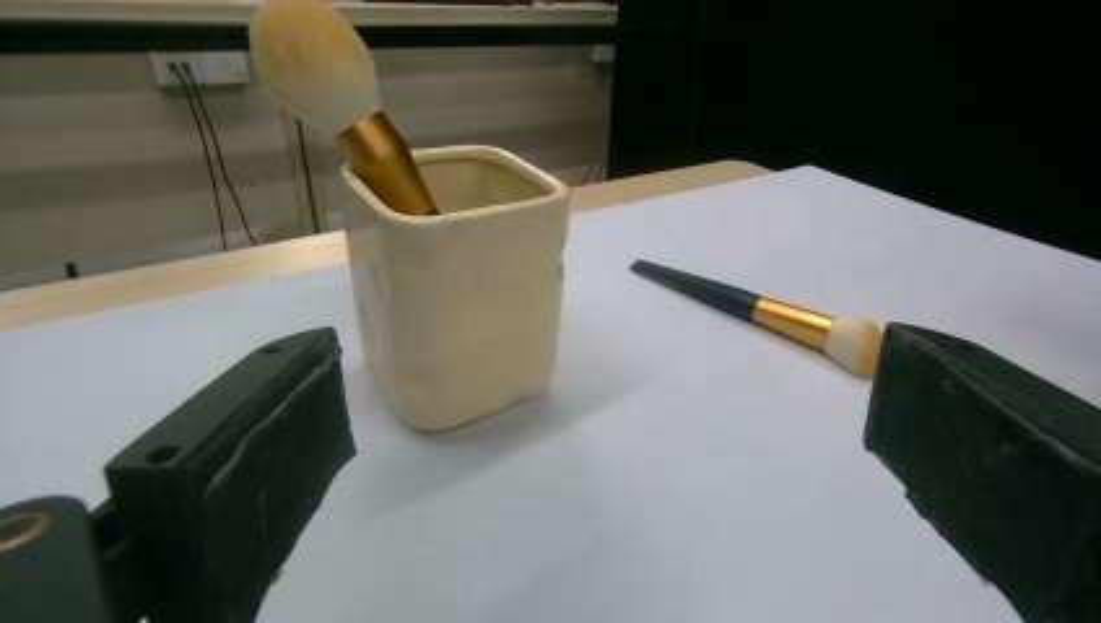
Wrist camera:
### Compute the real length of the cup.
13.2 cm

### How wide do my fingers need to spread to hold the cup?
9.1 cm

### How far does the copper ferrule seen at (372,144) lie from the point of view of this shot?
22.8 cm

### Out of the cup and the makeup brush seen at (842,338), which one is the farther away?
the makeup brush

